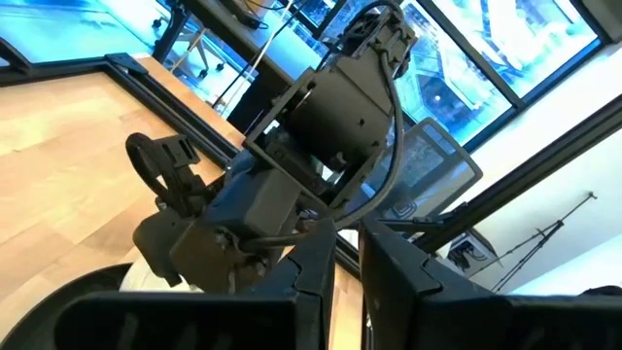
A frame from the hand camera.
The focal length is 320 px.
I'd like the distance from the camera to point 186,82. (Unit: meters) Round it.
About 2.50 m

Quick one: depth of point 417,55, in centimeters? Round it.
About 305 cm

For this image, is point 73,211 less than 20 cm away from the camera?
Nope

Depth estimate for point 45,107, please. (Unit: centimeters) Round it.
About 47 cm

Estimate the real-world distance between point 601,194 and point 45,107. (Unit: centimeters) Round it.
About 415 cm

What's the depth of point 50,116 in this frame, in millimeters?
About 465 mm

